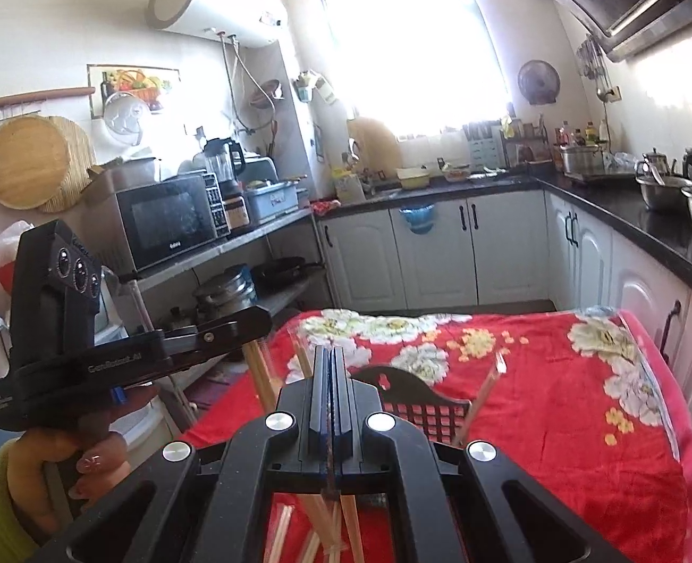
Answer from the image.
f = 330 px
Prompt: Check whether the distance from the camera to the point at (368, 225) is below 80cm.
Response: no

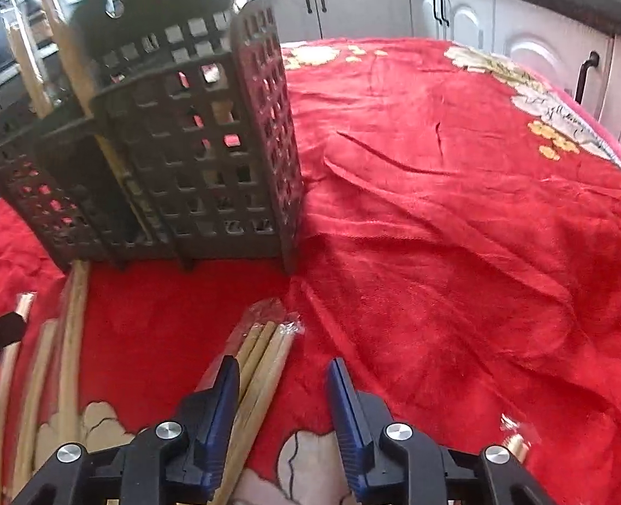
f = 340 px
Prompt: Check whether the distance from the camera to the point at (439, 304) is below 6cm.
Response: no

